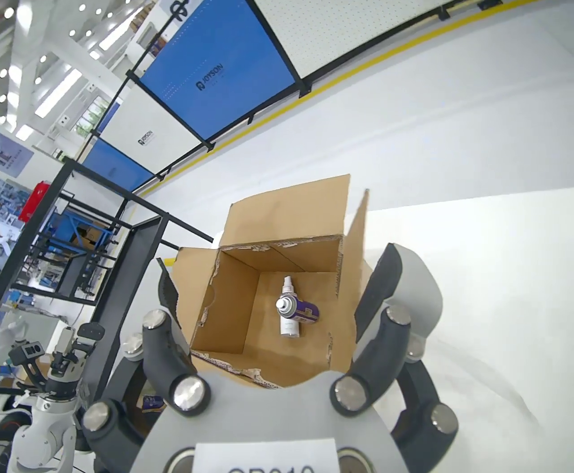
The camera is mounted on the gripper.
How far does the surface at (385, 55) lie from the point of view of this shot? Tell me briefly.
1.680 m or so.
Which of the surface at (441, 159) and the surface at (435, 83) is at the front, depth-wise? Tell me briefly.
The surface at (441, 159) sits closer.
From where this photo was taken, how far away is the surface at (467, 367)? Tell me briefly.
Maybe 0.291 m.
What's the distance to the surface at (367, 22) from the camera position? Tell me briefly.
Depth: 1.618 m.
